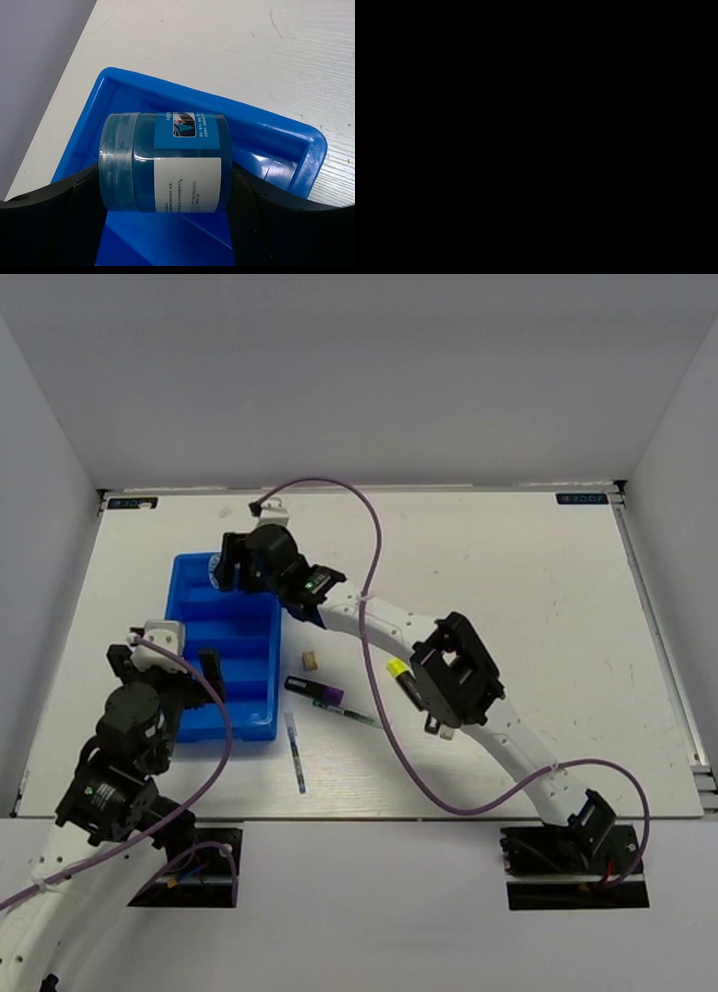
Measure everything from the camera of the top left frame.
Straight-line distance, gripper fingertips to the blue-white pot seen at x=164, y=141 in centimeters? 4.4
